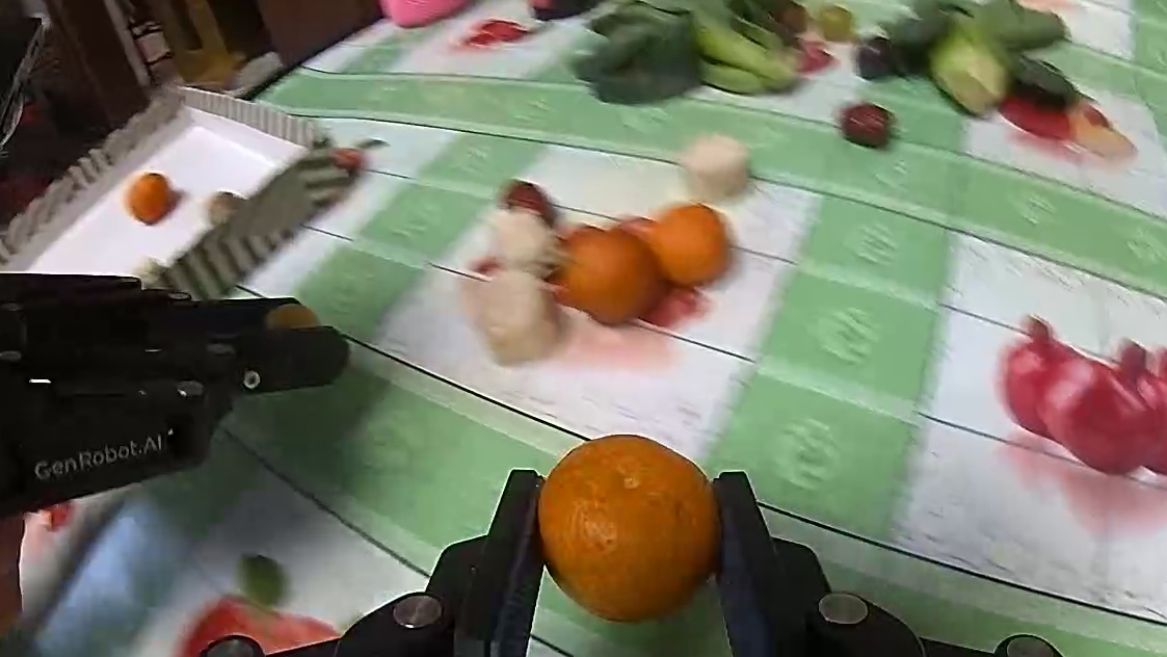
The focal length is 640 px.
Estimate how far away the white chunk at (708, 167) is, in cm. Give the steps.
Physical span ≈ 2.6 cm
Opposite edges: (683, 169), (748, 166)
Span in the image = √((748 − 683)² + (169 − 166)²) = 65 px
Distance = focal length × physical span / span in the image = 640 × 2.6 / 65 = 25.6 cm
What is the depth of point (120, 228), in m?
0.316
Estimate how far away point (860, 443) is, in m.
0.177
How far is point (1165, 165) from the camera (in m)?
0.252
